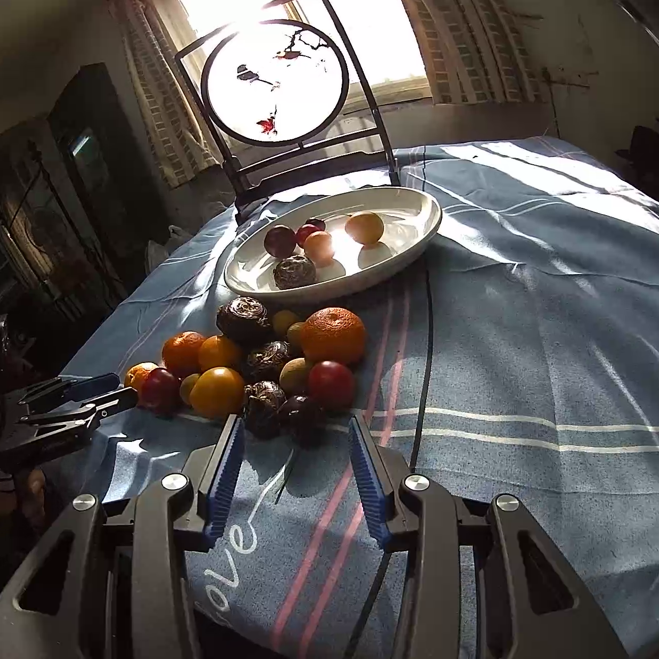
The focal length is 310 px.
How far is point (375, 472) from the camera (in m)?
0.085
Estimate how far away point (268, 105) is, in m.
0.503
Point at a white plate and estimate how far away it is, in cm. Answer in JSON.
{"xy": [410, 212], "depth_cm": 34.1}
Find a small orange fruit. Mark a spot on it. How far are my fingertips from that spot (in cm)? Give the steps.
Where the fingertips would meet: pixel (299, 430), depth ≈ 12.9 cm
Small orange fruit: pixel (333, 334), depth ≈ 20.1 cm
Forward = object depth - fingertip depth = 20.1 - 12.9 = 7.2 cm
Right of the fingertips ≈ 2.2 cm
Down from the fingertips ≈ -4.3 cm
Distance = √(forward² + right² + down²) = √(7.2² + 2.2² + (-4.3)²) = 8.7 cm
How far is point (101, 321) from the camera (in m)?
2.469
